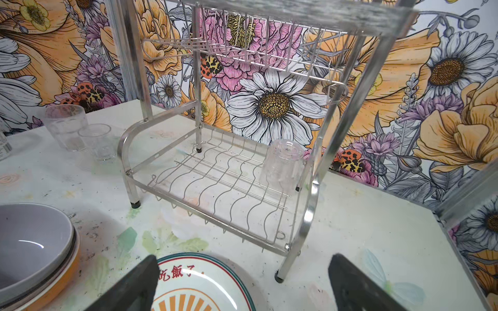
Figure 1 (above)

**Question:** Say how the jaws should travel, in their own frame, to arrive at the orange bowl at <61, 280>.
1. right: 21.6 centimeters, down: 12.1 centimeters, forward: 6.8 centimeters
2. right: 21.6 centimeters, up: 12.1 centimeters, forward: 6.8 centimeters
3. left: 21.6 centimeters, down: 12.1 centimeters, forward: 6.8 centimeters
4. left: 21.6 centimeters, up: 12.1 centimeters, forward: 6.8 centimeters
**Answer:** 3.

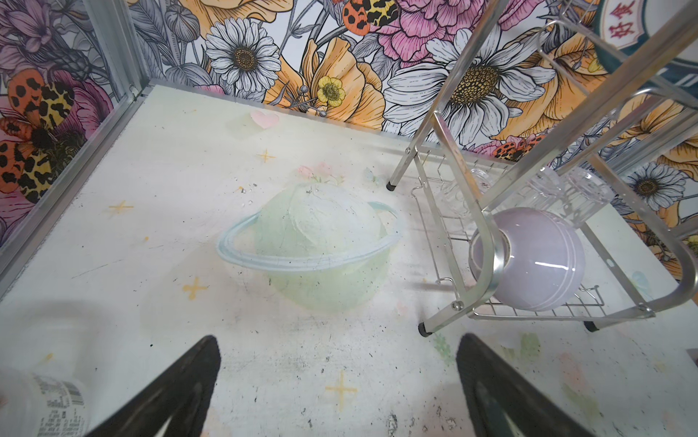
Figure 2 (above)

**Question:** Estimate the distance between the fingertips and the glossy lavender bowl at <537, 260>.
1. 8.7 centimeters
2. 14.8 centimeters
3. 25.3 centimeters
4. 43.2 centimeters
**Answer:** 3.

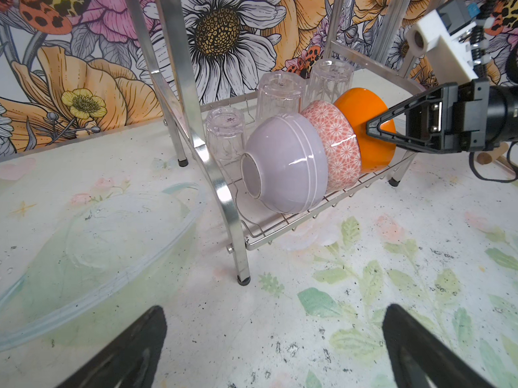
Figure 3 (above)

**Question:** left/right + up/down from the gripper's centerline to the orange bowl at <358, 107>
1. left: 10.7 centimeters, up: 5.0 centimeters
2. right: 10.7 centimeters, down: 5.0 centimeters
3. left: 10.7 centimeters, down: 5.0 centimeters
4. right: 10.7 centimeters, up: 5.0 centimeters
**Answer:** 4.

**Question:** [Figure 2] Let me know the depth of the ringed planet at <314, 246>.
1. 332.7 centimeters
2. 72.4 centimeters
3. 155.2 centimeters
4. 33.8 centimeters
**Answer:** 4.

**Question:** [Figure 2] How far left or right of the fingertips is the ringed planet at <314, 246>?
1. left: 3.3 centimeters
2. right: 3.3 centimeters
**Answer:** 1.

